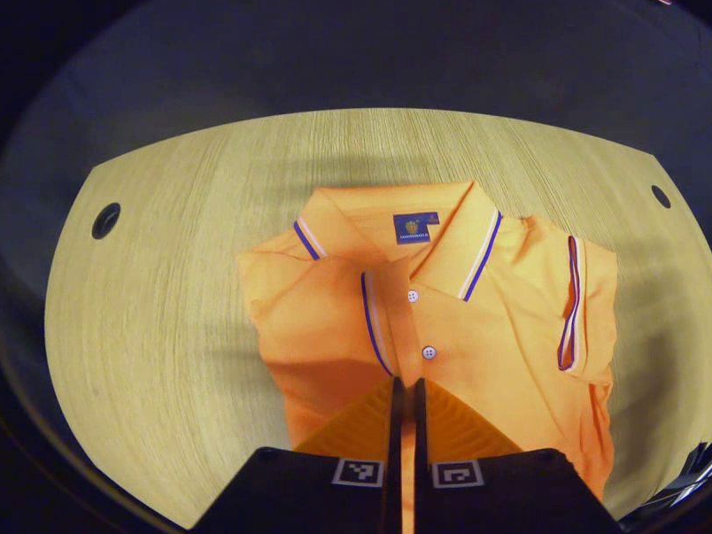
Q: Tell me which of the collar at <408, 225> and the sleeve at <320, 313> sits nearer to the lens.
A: sleeve
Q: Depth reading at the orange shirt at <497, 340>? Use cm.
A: 19.0
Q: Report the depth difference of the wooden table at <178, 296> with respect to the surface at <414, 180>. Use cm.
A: -4.3
